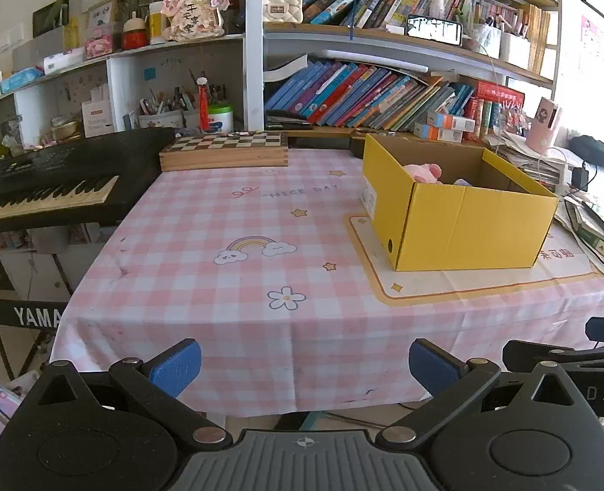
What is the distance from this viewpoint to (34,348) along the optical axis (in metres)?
1.012

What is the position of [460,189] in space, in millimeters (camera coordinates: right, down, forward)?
(173, -63, 320)

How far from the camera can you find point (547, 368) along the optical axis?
0.235ft

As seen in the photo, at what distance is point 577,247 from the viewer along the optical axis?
1.490ft

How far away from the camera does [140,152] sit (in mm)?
645

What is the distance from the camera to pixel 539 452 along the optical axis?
42 mm

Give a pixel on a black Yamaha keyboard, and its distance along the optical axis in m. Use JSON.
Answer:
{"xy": [42, 184], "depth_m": 0.594}

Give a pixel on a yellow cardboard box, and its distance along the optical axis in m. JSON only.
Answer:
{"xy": [462, 223], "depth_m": 0.344}

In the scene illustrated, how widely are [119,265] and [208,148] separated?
362 millimetres

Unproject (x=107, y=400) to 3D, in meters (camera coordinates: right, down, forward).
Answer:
(-0.059, 0.046, 0.076)

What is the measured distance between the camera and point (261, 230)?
0.452 meters

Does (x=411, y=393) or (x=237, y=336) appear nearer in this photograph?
(x=237, y=336)

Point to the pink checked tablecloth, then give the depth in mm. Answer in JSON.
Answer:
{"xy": [238, 253], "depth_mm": 402}

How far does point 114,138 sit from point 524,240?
0.914 metres

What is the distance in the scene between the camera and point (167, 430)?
5.9 cm

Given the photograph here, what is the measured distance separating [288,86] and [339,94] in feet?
0.451

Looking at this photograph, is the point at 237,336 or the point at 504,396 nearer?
the point at 504,396

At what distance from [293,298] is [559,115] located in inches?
34.33

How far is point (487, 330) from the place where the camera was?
0.345m

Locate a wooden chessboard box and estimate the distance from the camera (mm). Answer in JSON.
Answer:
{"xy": [225, 149], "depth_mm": 646}

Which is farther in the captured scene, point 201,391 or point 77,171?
point 77,171

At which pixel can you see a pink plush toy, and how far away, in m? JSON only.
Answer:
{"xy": [424, 173], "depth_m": 0.419}
